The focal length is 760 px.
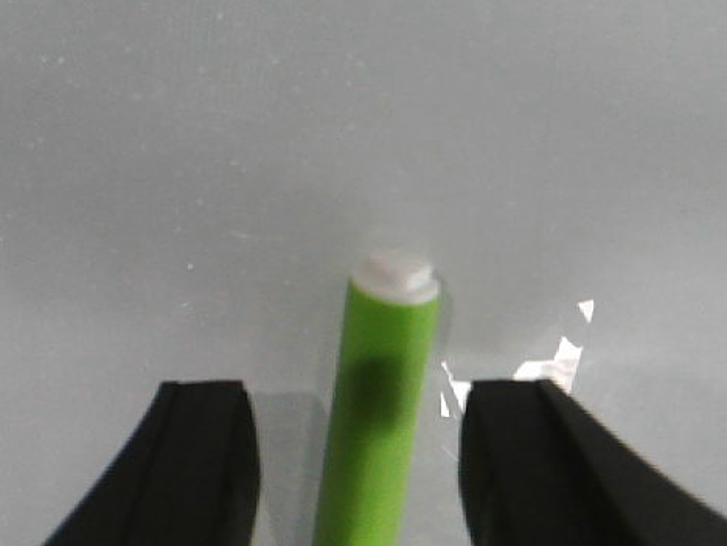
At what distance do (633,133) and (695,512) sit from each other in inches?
2.71

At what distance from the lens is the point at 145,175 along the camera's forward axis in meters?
0.134

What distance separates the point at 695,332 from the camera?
139mm

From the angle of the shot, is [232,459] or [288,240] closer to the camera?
[232,459]

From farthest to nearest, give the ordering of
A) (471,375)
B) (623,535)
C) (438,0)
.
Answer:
(471,375)
(438,0)
(623,535)

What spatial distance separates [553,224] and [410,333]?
3.2 cm

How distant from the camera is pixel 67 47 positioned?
0.127 meters

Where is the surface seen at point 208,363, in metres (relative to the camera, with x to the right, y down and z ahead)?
(-0.029, 0.017, 0.144)

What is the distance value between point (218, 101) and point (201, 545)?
0.250 feet

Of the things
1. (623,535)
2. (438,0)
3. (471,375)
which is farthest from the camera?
(471,375)

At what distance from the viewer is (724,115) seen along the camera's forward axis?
12.7 cm

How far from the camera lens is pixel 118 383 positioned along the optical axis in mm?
146

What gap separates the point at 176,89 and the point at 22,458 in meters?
0.080

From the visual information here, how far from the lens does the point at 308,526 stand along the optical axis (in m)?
0.155

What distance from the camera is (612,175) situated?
0.130m

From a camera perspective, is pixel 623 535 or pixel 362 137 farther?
pixel 362 137

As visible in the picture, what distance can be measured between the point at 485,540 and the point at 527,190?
0.060 metres

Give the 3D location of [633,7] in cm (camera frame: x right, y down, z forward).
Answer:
(4.3, -4.2, 12.2)

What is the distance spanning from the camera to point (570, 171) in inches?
5.14

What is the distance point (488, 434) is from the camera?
0.100 m

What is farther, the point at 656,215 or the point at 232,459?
the point at 656,215

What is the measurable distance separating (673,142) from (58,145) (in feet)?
0.345

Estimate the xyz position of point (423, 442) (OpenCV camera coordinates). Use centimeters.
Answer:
(1.1, 3.2, 14.8)
